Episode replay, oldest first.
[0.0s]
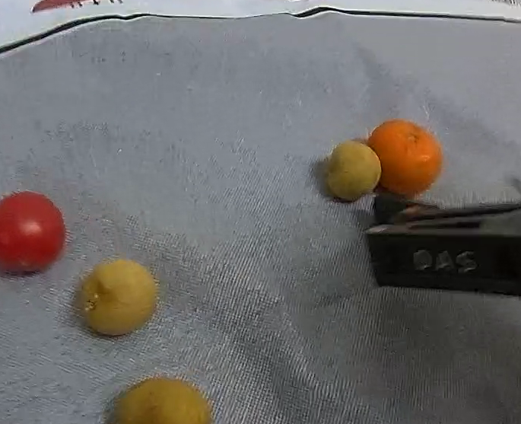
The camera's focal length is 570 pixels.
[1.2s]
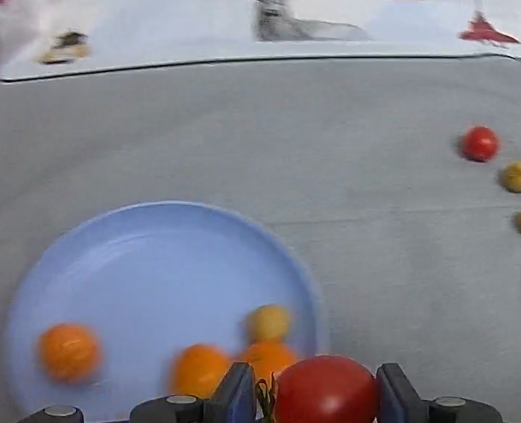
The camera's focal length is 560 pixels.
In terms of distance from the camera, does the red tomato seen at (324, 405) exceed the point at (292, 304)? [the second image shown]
no

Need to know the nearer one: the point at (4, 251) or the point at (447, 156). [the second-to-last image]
the point at (4, 251)

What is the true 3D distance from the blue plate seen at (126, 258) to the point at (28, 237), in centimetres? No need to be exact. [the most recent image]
~9cm

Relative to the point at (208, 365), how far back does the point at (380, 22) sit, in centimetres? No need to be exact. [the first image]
~19cm

